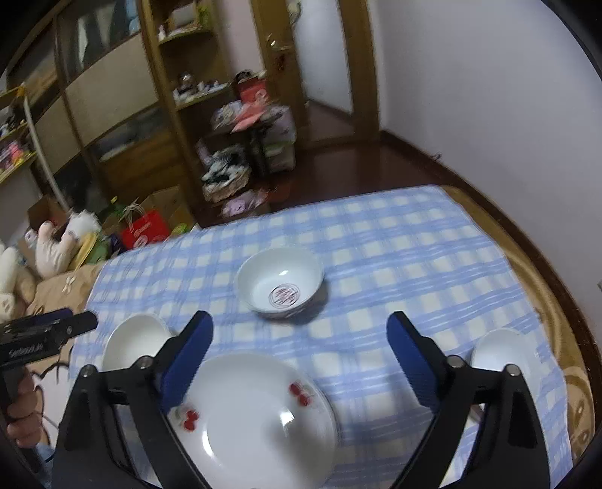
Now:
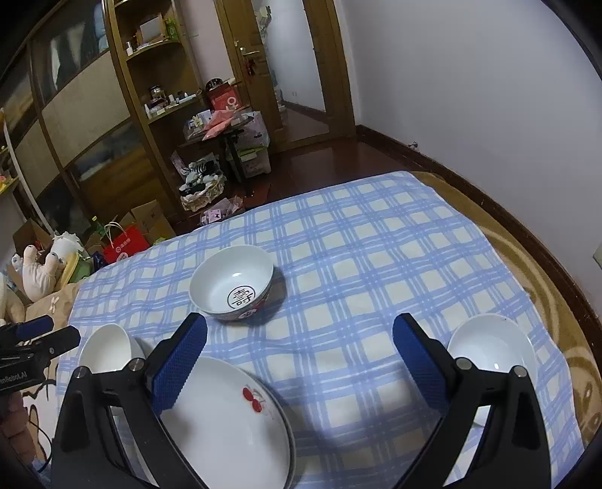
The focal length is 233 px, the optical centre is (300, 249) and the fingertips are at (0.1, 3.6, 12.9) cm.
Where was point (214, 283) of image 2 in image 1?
[259, 280]
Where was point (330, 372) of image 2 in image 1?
[371, 371]
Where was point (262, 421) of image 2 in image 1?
[307, 415]
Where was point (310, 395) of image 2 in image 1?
[353, 390]
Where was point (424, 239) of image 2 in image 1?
[452, 256]
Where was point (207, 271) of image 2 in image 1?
[252, 267]
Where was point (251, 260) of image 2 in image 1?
[299, 261]
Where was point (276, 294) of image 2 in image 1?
[318, 295]
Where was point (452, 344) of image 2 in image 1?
[473, 353]
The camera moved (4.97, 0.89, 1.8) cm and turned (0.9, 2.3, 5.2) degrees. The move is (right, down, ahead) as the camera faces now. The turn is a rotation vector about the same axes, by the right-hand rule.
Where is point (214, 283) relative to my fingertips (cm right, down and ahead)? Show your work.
In image 1: (259, 280)
Lens distortion: too large to triangulate
Depth ≈ 30.9 cm
Right of the camera ≈ -12.1 cm
Down from the camera ≈ 4.7 cm
From the fingertips = (right, down, depth) - fingertips = (-12.1, 4.7, 30.9) - (0.1, 3.6, 12.9) = (-12.2, 1.1, 18.0) cm
Between the fingers? no
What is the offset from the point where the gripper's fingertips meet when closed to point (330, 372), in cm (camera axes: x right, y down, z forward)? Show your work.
In image 1: (371, 371)
Lens distortion: too large to triangulate
Depth ≈ 19.9 cm
Right of the camera ≈ 2.9 cm
Down from the camera ≈ 11.8 cm
From the fingertips = (right, down, depth) - fingertips = (2.9, 11.8, 19.9) - (0.1, 3.6, 12.9) = (2.8, 8.2, 7.0) cm
Between the fingers? no
